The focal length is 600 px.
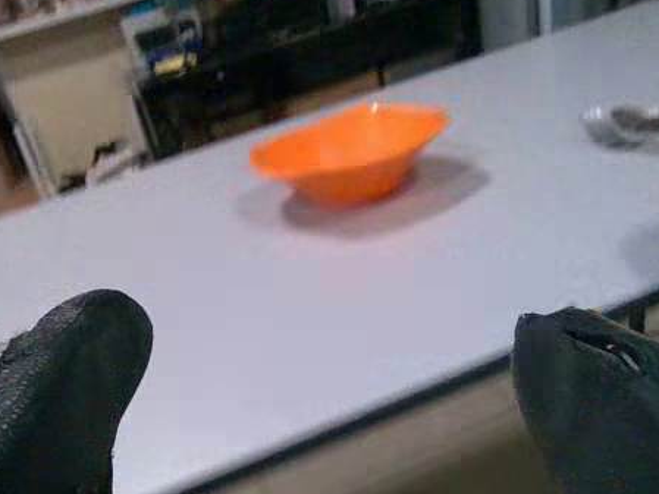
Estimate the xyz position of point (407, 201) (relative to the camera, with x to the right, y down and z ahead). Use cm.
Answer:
(6.7, -3.9, 53.7)

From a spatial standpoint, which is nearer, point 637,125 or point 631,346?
point 631,346

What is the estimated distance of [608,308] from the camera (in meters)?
0.354

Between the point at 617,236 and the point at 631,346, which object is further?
the point at 617,236

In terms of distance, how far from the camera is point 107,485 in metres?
0.080

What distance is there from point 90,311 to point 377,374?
0.272 m

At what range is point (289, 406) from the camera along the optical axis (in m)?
0.328

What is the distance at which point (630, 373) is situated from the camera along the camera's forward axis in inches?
2.90

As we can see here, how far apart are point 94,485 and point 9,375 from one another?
0.067 ft

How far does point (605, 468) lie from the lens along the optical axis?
0.078 meters

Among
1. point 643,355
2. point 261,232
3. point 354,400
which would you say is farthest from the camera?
point 261,232

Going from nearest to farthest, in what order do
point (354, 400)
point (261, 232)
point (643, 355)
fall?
point (643, 355)
point (354, 400)
point (261, 232)

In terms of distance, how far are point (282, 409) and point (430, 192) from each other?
280 millimetres

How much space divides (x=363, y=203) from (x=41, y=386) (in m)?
0.496

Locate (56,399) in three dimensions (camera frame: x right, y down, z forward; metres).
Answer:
(-0.032, 0.018, 0.066)

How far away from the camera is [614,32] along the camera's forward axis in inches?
36.91

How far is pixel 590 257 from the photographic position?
0.405 meters

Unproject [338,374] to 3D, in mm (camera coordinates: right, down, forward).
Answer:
(5, 74, 345)

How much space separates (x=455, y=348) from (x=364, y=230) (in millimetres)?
177

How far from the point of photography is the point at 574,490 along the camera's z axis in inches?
3.34

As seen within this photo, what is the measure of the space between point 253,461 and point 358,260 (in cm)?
20.0

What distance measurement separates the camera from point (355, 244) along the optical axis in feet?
1.592
